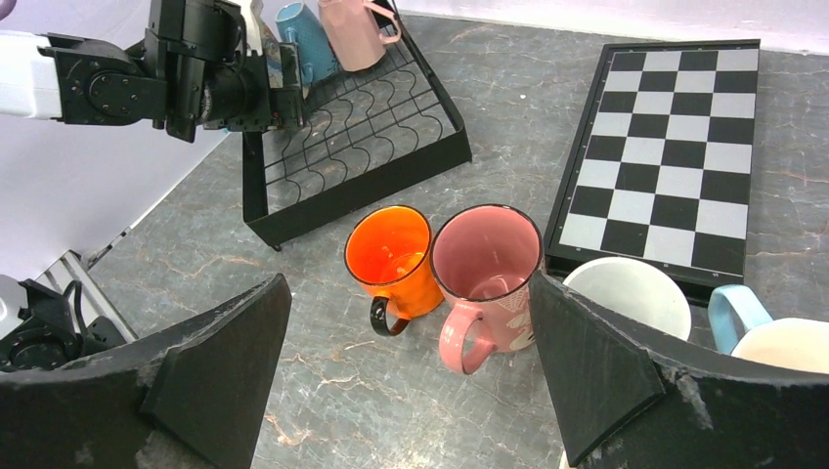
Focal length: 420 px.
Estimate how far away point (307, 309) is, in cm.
48.9
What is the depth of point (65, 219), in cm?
69.5
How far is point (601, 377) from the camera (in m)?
0.092
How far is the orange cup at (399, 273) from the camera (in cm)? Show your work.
True span ≈ 11.3 cm
Edge pixels: (373, 212), (418, 316)
Apparent span = √((418 − 373)² + (316 − 212)²) = 113 px
Distance = focal length × true span / apparent span = 420 × 11.3 / 113 = 42.0 cm
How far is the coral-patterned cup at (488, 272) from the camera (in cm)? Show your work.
True span ≈ 12.7 cm
Edge pixels: (482, 206), (496, 351)
Apparent span = √((496 − 482)² + (351 − 206)²) = 146 px
Distance = focal length × true span / apparent span = 420 × 12.7 / 146 = 36.5 cm
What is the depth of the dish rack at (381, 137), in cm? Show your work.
True span ≈ 31.1 cm
Edge pixels: (244, 206), (440, 82)
Apparent span = √((440 − 244)² + (206 − 82)²) = 232 px
Distance = focal length × true span / apparent span = 420 × 31.1 / 232 = 56.3 cm
